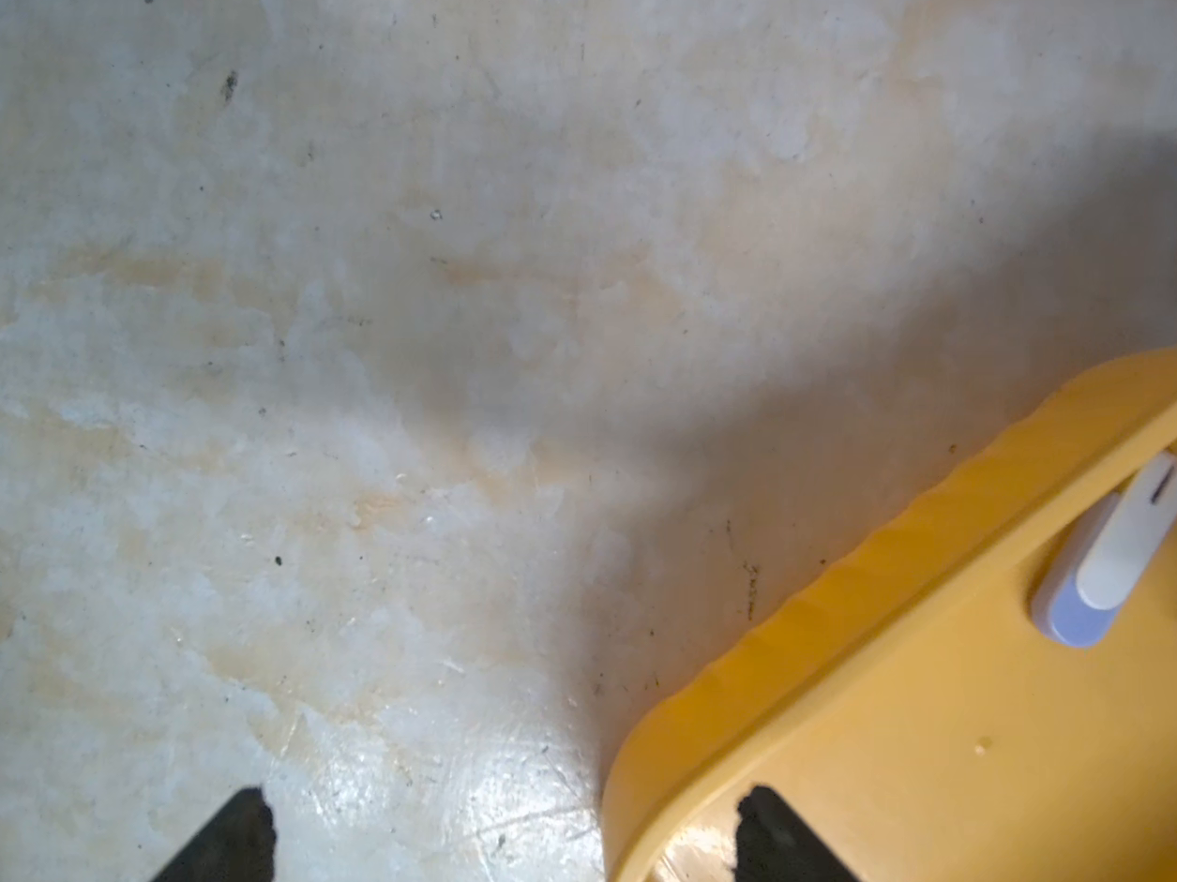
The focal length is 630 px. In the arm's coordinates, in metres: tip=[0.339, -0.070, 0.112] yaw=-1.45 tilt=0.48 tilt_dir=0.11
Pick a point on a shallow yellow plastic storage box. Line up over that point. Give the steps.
Shallow yellow plastic storage box: at (1122, 854)
Spot straight below the gripper: (518, 639)
Offset right in the picture: about 0.183 m
Offset up in the picture: about -0.061 m
Picture right, in the arm's axes = (cos(yaw), sin(yaw)) = (cos(-1.45), sin(-1.45)) = (0.121, -0.993)
Picture up, in the arm's axes = (-sin(yaw), cos(yaw)) = (0.993, 0.121)
Move = offset right * picture right + offset up * picture up = 0.183 * (0.121, -0.993) + (-0.061) * (0.993, 0.121) = (-0.038, -0.189) m
Target = tip + move = (0.339, -0.070) + (-0.038, -0.189) = (0.301, -0.259) m
Distance to move = sqrt((-0.038)^2 + (-0.189)^2) = 0.193 m
Lined up already (within 0.02 m)? 0.193 >= 0.02, so no
